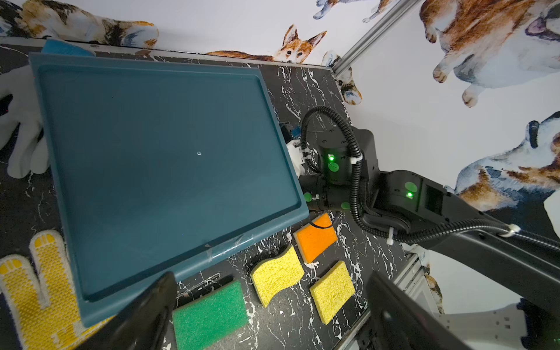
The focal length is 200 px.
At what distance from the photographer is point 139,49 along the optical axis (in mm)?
410

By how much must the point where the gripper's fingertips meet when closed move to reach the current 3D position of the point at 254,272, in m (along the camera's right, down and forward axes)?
(-0.037, 0.135, 0.284)

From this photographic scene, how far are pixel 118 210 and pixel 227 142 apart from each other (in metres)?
0.101

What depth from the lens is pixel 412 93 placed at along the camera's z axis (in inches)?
24.72

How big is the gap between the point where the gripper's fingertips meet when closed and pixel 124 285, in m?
0.109

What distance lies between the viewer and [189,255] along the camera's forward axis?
156mm

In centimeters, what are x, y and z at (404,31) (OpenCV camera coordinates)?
(41.0, -40.8, 61.1)

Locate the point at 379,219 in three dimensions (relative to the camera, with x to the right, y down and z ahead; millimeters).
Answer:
(135, 57, 248)

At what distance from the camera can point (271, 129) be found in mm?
233

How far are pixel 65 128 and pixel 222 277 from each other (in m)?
0.319

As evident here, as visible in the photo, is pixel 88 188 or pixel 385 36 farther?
pixel 385 36

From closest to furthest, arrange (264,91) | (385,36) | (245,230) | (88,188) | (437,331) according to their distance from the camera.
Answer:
(437,331) → (88,188) → (245,230) → (264,91) → (385,36)

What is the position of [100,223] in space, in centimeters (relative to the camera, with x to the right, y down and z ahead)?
(-11.8, 3.3, 13.3)

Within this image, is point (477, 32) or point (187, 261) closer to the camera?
point (187, 261)

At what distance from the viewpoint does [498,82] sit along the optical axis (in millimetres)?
486

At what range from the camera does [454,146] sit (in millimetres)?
574

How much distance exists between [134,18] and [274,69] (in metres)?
0.341

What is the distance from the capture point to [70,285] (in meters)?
0.265

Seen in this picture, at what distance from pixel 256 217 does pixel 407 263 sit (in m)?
0.717

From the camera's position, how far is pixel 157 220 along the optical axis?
151 millimetres

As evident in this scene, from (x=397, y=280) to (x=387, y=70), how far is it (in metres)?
0.650

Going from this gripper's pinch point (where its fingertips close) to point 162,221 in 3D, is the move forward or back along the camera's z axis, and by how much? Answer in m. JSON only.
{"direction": "forward", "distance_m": 0.057}

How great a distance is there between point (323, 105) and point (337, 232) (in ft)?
1.285

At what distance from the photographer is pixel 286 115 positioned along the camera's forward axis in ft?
1.846

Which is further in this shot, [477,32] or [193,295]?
[477,32]

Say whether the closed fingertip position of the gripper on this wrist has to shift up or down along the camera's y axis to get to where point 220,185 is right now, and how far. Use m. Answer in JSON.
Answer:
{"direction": "up", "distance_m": 0.038}

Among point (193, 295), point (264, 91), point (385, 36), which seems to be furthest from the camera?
point (385, 36)
